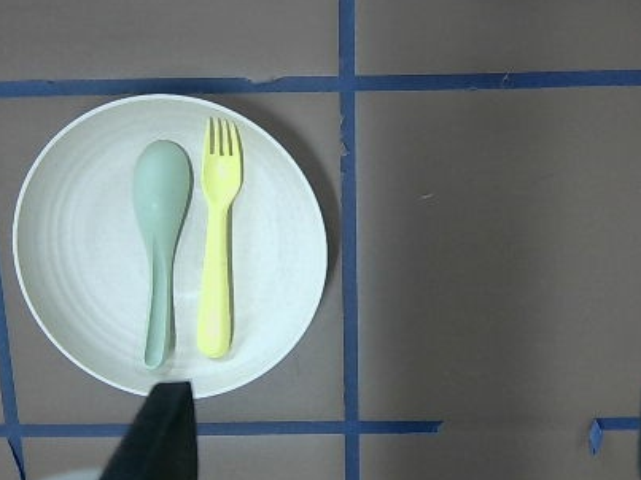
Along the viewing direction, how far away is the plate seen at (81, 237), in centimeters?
50.2 centimeters
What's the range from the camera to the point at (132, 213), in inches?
19.6 inches
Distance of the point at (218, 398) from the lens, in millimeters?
530 millimeters
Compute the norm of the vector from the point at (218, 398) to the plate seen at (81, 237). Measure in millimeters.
145 millimeters
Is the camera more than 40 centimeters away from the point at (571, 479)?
yep
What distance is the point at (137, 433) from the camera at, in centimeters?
12.4 centimeters
